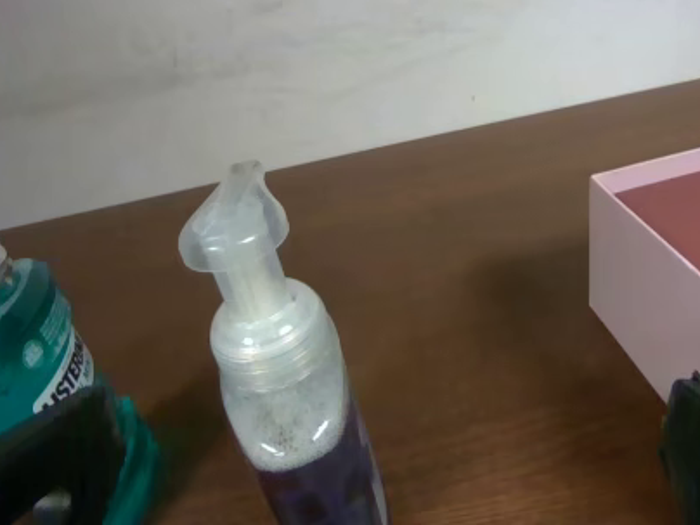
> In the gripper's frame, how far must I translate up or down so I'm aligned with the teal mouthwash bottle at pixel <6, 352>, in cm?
6.9 cm down.
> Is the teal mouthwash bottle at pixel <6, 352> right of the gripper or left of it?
Left.
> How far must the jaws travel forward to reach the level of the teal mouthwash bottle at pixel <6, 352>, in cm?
9.7 cm.
